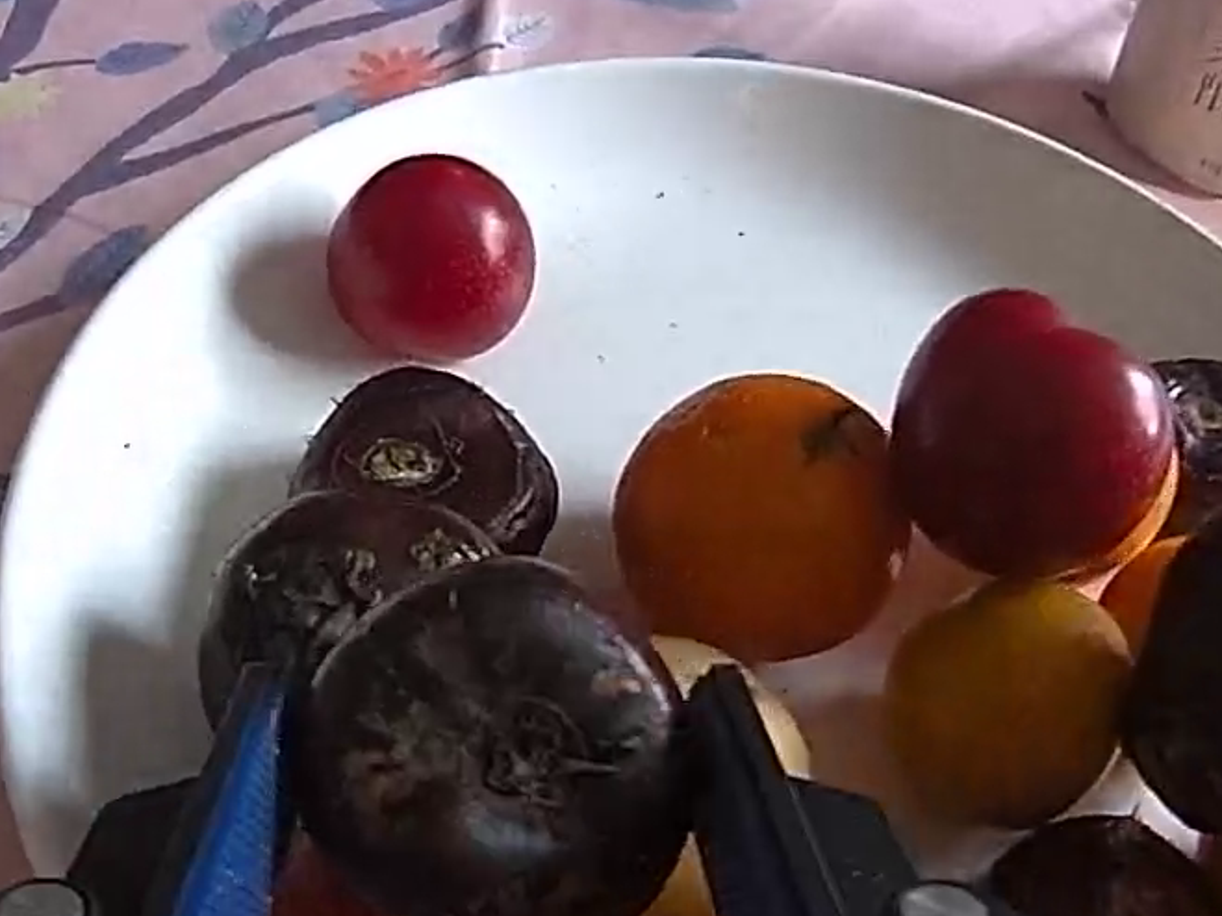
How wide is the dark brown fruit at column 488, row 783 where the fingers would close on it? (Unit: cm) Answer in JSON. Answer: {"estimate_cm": 4.0}
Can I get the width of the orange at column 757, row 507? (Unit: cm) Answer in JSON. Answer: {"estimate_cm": 4.0}
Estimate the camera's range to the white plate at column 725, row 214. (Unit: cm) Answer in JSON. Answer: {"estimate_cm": 25.0}
